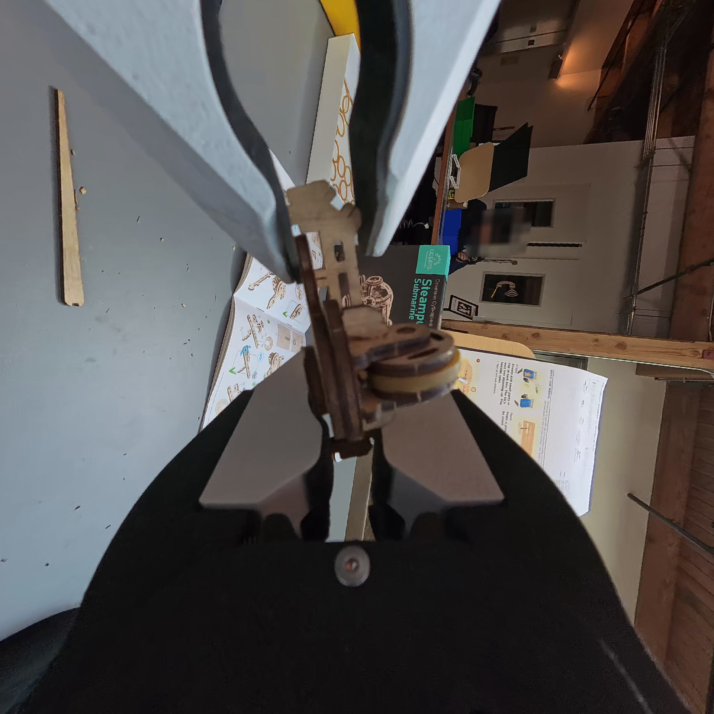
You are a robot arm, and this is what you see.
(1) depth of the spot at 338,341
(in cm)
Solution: 6
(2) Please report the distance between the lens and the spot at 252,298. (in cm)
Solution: 30
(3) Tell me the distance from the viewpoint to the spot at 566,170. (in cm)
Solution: 434
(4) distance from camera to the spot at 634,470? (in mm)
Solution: 3378
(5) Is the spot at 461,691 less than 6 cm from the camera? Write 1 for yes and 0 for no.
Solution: 1
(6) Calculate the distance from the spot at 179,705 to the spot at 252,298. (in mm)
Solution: 288
